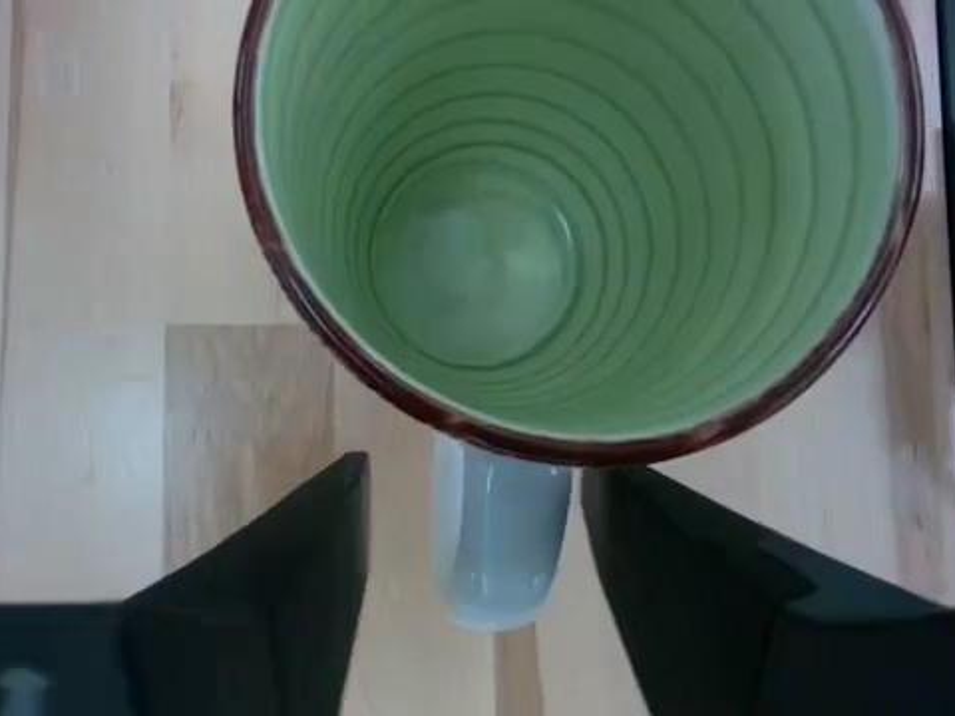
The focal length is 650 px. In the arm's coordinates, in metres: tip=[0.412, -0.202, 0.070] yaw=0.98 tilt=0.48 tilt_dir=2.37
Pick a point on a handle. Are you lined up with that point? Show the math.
Handle: at (502, 496)
Where the gripper would land: (474, 477)
Offset right in the image ≈ 0.003 m
Offset up in the image ≈ -0.003 m
Image right, in the arm's axes = (cos(yaw), sin(yaw)) = (cos(0.98), sin(0.98)) = (0.557, 0.830)
Image up, in the arm's axes = (-sin(yaw), cos(yaw)) = (-0.830, 0.557)
Move = offset right × image right + offset up × image up = 0.003 × (0.557, 0.830) + (-0.003) × (-0.830, 0.557) = (0.004, 0.001) m
New position = tip + move = (0.412, -0.202) + (0.004, 0.001) = (0.416, -0.201) m
Distance to move = √(0.004² + 0.001²) = 0.004 m
Lined up (within 0.02 m)? 0.004 < 0.02, so yes
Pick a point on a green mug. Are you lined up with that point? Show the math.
Green mug: at (556, 297)
Where the gripper would land: (474, 477)
Offset right in the image ≈ 0.031 m
Offset up in the image ≈ 0.043 m
Image right, in the arm's axes = (cos(yaw), sin(yaw)) = (cos(0.98), sin(0.98)) = (0.557, 0.830)
Image up, in the arm's axes = (-sin(yaw), cos(yaw)) = (-0.830, 0.557)
Move = offset right × image right + offset up × image up = 0.031 × (0.557, 0.830) + 0.043 × (-0.830, 0.557) = (-0.018, 0.050) m
New position = tip + move = (0.412, -0.202) + (-0.018, 0.050) = (0.394, -0.152) m
Distance to move = √((-0.018)² + 0.050²) = 0.053 m
Lined up (within 0.02 m)? 0.053 ≥ 0.02, so no
